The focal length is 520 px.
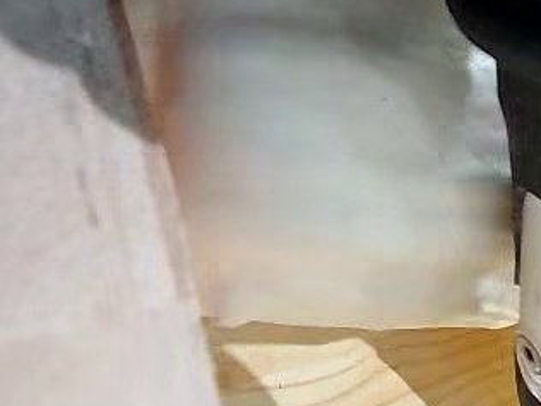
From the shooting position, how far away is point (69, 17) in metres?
0.07

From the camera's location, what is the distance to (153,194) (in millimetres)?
63

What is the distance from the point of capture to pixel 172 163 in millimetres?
79

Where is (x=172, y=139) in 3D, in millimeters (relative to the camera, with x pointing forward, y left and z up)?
(80, 14, 10)

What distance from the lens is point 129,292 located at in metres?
0.06

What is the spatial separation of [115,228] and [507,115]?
49mm

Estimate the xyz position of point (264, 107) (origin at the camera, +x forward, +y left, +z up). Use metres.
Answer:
(0.076, 0.001, 0.014)

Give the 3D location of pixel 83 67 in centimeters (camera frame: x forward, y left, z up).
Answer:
(6.5, 2.2, 1.7)

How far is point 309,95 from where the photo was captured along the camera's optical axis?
0.248ft

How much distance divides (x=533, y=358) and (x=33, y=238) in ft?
0.23

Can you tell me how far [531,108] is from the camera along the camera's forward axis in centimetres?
5.9

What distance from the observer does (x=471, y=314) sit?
8.4cm

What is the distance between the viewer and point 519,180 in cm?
6.6

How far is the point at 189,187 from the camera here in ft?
0.26
